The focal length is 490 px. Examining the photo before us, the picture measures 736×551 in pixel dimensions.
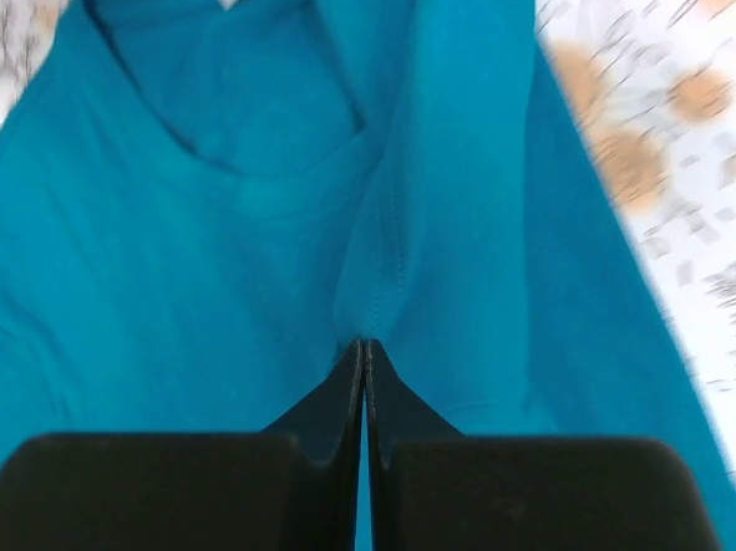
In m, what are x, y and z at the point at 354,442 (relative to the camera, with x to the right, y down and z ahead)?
(-0.002, 0.025, 0.073)

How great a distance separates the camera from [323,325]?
0.695 ft

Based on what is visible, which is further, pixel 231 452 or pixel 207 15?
pixel 207 15

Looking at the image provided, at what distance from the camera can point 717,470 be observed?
184 mm

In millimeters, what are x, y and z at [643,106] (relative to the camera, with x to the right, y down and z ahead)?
(107, -66, 189)

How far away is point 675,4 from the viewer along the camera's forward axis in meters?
0.19

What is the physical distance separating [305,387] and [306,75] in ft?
0.44

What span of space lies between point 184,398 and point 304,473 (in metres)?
0.20

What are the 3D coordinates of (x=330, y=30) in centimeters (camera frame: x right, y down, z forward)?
(-1.5, -9.8, 19.7)

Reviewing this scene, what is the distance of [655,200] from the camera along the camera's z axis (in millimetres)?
190

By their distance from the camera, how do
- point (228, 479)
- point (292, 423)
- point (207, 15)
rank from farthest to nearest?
point (207, 15) → point (292, 423) → point (228, 479)

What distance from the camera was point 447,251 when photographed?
190 millimetres

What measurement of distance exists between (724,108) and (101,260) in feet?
0.89

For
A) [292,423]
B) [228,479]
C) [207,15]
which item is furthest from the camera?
[207,15]

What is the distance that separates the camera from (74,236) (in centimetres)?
23.2

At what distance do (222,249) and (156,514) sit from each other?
195mm

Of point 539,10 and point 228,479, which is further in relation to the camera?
point 539,10

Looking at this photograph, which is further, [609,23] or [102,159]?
[102,159]

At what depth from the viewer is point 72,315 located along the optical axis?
23.4 centimetres

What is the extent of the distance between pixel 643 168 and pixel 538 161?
4.1 cm

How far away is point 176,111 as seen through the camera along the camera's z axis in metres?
0.22

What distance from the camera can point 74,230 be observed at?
0.759ft

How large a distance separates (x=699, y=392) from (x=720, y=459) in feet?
0.09
